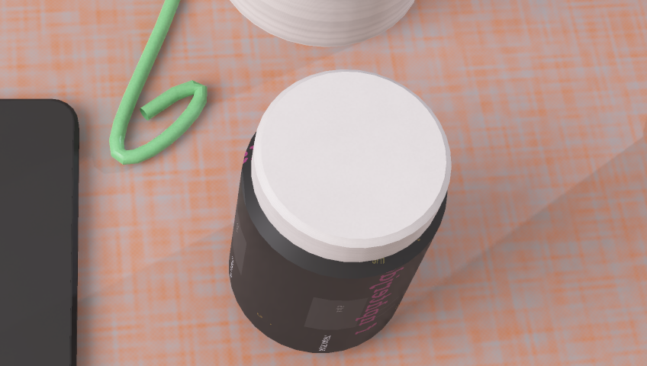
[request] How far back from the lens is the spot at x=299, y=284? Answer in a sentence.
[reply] It's 389 mm away.
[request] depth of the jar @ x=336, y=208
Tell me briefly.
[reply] Roughly 364 mm.
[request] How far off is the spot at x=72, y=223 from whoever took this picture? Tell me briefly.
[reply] 450 mm, roughly.
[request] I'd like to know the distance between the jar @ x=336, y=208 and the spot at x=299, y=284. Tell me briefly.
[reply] Looks like 36 mm.
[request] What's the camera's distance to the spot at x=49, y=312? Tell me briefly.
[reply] Around 435 mm.
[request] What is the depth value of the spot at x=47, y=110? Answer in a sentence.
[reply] It's roughly 468 mm from the lens.
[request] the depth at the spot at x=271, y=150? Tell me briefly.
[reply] Depth: 370 mm.
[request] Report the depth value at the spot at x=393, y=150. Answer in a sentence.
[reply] The spot at x=393, y=150 sits about 375 mm away.
